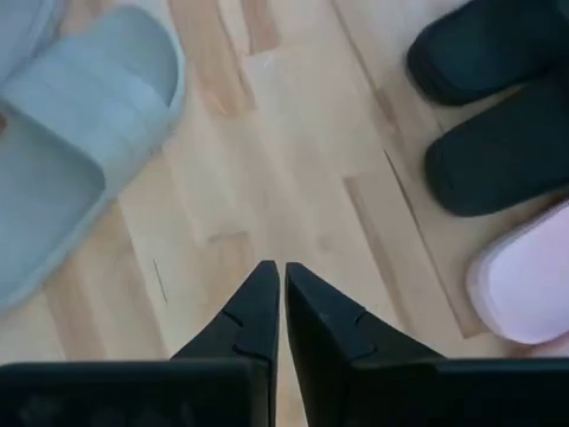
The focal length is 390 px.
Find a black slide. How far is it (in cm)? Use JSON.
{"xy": [551, 141], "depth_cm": 30.8}
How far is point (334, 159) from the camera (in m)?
0.322
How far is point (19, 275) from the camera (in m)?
0.284
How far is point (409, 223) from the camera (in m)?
0.318
